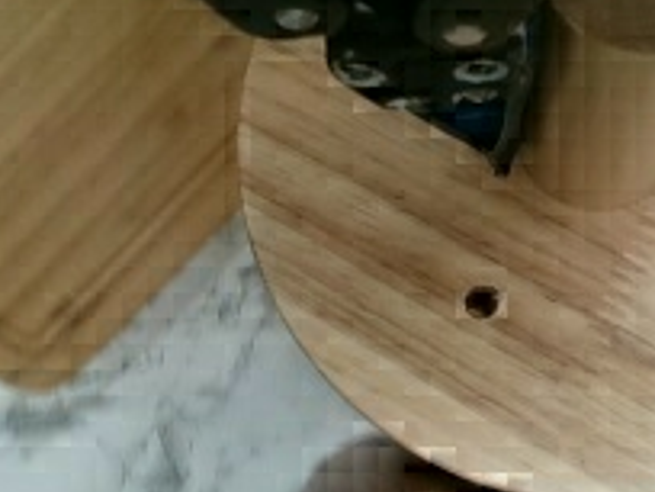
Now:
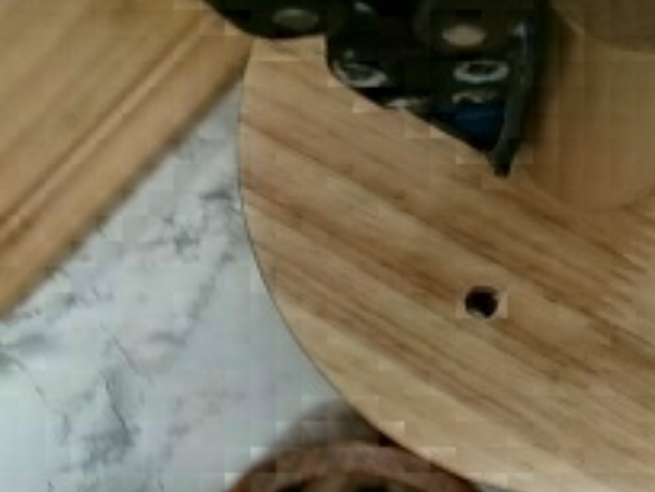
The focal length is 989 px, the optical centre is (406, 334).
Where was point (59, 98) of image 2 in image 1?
[116, 190]
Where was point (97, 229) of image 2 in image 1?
[149, 304]
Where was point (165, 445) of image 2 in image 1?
[213, 483]
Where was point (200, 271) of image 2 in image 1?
[240, 335]
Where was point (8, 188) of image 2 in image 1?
[72, 270]
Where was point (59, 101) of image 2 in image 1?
[116, 192]
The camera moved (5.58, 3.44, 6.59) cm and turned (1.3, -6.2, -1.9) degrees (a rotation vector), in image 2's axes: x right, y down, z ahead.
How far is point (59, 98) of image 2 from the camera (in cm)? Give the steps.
In image 1: (116, 190)
Lens distortion: small
Without the rotation = (116, 190) rotated by (-1.3, 6.2, 1.9) degrees = (234, 209)
Parallax in x = 234 - 59 = 175 px
Pixels from centre = 234 - 406 = -172 px
Depth = (focal length * move right - pixels from centre * move ahead) / parallax = (989 * 5.58 - (-172) * 6.59) / 175 = (5518.62 - (-1133.48)) / 175 = 6652.1 / 175 = 38.0 cm
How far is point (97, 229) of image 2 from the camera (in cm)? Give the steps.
In image 1: (149, 304)
Lens distortion: small
Without the rotation = (149, 304) rotated by (-1.3, 6.2, 1.9) degrees = (261, 320)
Parallax in x = 261 - 97 = 164 px
Pixels from centre = 261 - 406 = -145 px
Depth = (focal length * move right - pixels from centre * move ahead) / parallax = (989 * 5.58 - (-145) * 6.59) / 164 = (5518.62 - (-955.55)) / 164 = 6474.17 / 164 = 39.5 cm
